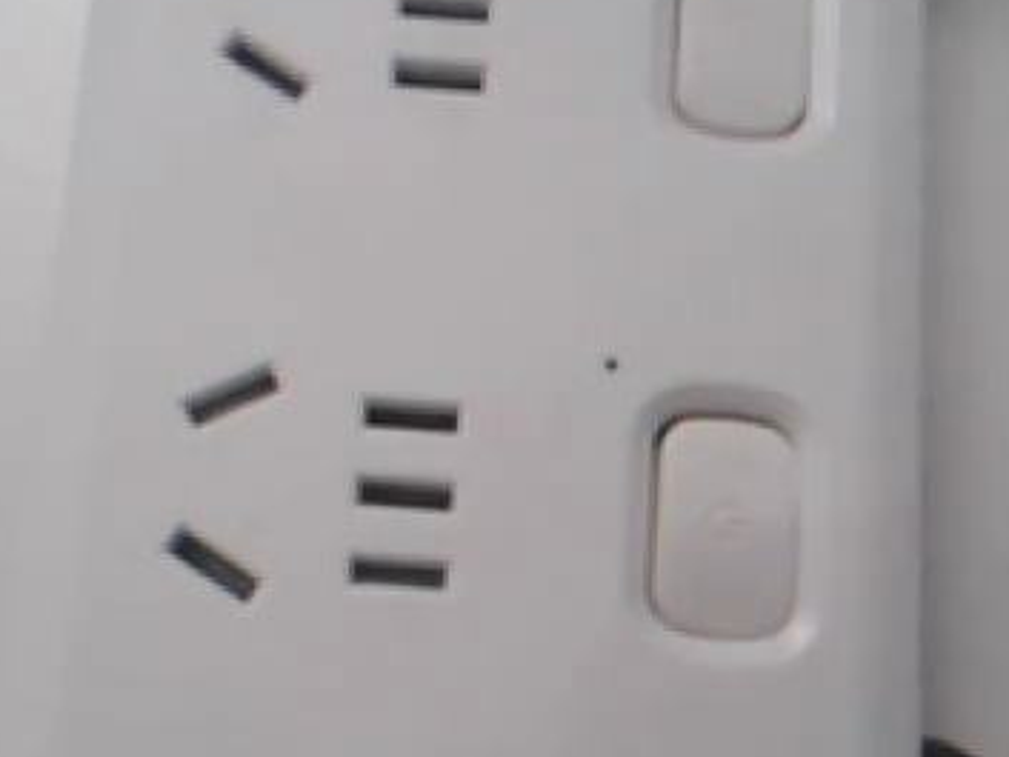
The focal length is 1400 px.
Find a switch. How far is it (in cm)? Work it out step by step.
Position in the image: (724, 498)
Edge pixels: (721, 638), (729, 418)
Apparent size = √((729 − 721)² + (638 − 418)²) = 220 px
Real size ≈ 1.7 cm
Distance = focal length × real size ÷ apparent size = 1400 × 1.7 ÷ 220 = 10.8 cm
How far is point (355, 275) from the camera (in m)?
0.11
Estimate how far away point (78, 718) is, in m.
0.10
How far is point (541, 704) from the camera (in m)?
0.10
